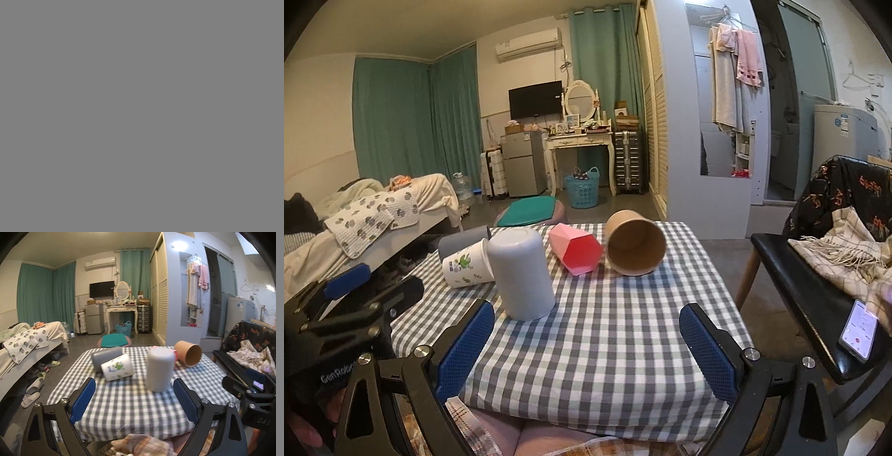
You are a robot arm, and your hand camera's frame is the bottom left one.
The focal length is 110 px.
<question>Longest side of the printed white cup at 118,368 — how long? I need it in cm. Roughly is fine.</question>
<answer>8 centimeters.</answer>
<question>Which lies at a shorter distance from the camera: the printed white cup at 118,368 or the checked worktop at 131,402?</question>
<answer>The checked worktop.</answer>
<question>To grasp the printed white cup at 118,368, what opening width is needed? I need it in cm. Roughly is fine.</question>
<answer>6 centimeters.</answer>
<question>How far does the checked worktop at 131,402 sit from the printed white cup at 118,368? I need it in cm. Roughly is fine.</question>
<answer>10 centimeters.</answer>
